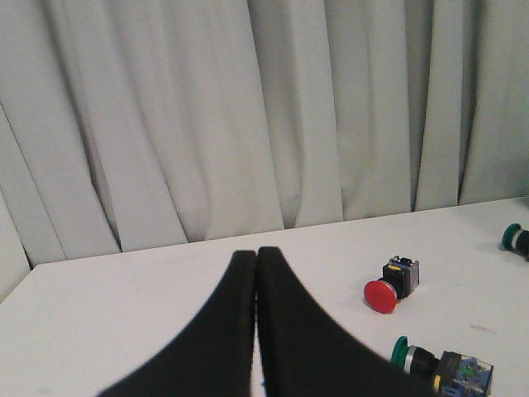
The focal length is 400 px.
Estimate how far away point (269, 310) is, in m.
0.085
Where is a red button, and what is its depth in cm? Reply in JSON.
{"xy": [378, 293], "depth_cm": 45.6}
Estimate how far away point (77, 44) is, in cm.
55.1
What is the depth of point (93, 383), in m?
0.418
